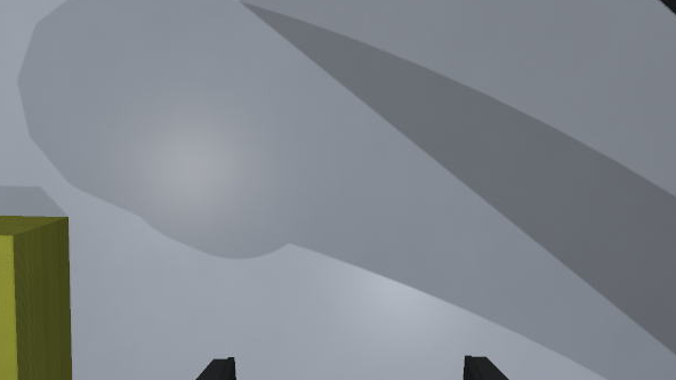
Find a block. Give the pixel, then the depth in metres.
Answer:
(19, 307), 0.180 metres

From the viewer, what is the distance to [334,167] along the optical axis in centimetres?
21.9

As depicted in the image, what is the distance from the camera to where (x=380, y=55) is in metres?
0.21

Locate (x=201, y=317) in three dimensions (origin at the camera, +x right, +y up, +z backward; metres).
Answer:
(-0.061, -0.057, -0.223)

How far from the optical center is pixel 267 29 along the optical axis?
0.21m

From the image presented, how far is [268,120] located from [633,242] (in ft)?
0.57

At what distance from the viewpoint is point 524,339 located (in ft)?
0.76

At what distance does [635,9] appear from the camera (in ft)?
0.72

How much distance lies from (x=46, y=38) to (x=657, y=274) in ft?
0.95

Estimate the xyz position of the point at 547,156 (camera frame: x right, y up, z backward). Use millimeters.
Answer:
(94, 15, -224)

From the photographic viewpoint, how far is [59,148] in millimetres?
212

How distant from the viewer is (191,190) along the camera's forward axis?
0.711ft

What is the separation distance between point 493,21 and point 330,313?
0.484 ft

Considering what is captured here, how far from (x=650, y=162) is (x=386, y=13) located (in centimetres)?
13.7

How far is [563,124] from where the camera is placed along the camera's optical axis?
22.3 cm
